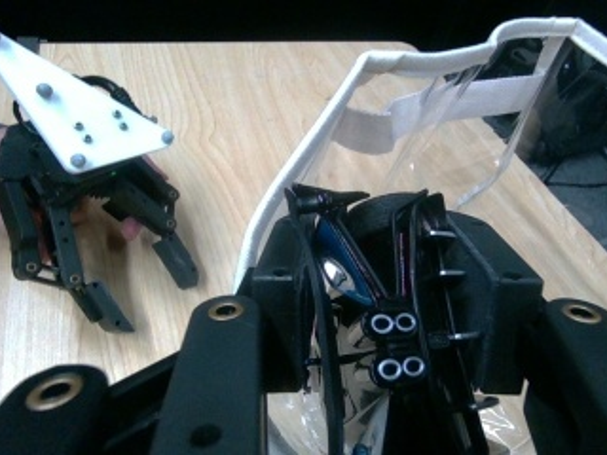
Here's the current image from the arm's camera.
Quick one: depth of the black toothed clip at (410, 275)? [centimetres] Roughly 8.6 cm
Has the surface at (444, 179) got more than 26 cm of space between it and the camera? Yes
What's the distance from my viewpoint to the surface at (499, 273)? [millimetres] Roughly 73 mm
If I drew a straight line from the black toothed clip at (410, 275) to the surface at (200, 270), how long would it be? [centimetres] Roughly 26.5 cm
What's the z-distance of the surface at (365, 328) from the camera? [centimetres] Roughly 8.0 cm
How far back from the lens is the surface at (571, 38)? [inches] Roughly 9.5 in
